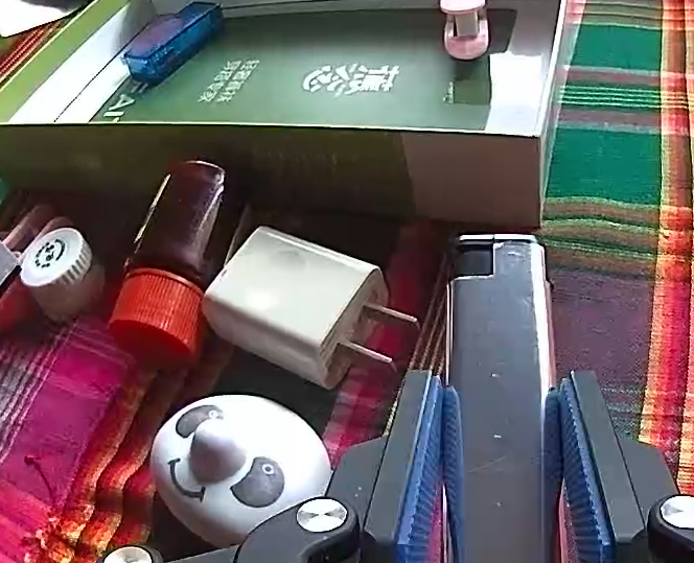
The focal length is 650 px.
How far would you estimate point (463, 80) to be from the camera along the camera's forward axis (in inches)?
9.41

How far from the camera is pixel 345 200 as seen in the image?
20.2 cm

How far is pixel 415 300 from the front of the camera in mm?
182

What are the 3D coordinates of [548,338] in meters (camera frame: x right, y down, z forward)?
(0.039, 0.012, 0.123)

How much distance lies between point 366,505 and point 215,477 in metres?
0.065

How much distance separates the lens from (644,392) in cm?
14.5

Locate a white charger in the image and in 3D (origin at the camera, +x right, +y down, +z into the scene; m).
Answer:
(299, 303), at (-0.012, 0.006, 0.166)

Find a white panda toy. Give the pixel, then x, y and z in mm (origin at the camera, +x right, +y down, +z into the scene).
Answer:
(236,465), at (-26, 41, 140)

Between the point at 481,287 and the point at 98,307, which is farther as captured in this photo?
the point at 98,307

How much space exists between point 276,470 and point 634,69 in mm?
199

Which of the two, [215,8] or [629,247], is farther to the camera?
[215,8]

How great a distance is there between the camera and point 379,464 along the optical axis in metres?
0.092

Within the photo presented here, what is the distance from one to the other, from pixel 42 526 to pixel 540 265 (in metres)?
0.155

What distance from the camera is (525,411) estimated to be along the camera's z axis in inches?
4.47

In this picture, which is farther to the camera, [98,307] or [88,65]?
[88,65]

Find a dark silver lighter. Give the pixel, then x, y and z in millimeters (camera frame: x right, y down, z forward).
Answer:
(498, 366), at (29, 16, 121)

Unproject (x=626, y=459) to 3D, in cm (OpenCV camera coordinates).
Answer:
(3.9, 2.6, 8.4)

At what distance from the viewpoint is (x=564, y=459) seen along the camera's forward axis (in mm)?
99

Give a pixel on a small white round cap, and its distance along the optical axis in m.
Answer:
(53, 266), 0.202 m

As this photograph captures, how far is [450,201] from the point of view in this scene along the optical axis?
188 mm

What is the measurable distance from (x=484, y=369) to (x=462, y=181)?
0.246 ft
